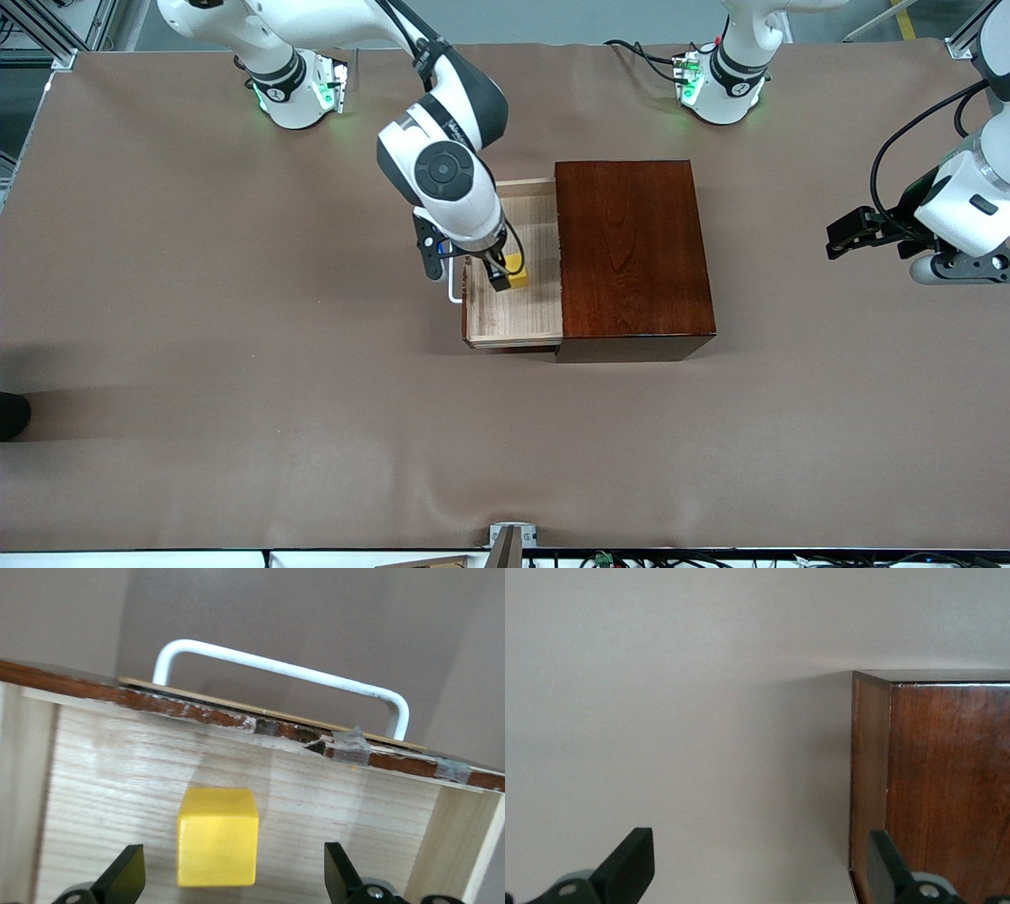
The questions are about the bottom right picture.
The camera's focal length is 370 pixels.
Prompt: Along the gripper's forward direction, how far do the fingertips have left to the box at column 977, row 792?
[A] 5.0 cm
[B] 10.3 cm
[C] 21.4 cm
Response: C

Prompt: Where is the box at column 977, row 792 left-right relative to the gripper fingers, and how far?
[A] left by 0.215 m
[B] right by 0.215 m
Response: B

